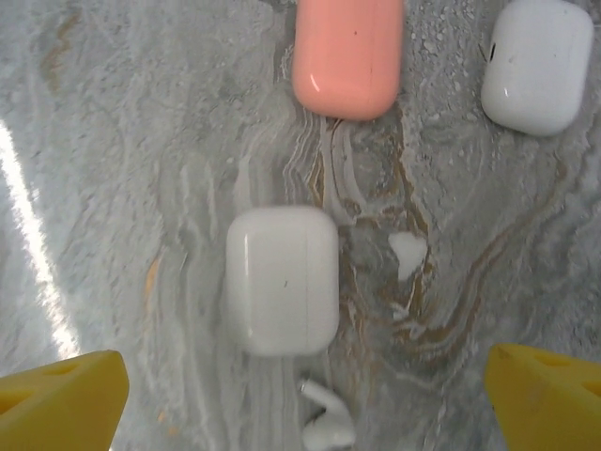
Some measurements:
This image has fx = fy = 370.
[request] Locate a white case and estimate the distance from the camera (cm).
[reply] <282, 279>, 13.8 centimeters
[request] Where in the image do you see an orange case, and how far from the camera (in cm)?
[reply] <347, 57>, 14.3 centimeters
